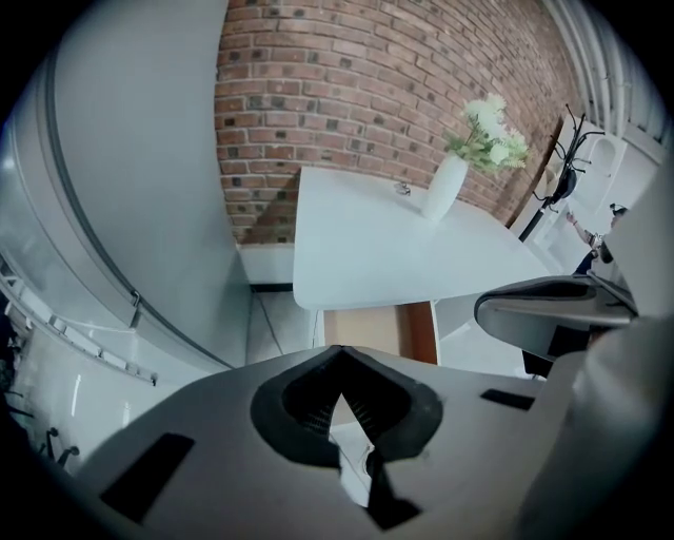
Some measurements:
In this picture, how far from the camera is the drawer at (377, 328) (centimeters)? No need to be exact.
Depth: 42 cm.
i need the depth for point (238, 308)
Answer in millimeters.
That's 672 mm.
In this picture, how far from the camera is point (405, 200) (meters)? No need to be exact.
The depth is 0.47 m.
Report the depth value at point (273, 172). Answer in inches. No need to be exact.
The depth is 22 in.
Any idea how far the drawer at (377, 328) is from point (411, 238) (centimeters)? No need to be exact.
That's roughly 26 cm.
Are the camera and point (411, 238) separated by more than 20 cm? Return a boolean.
true
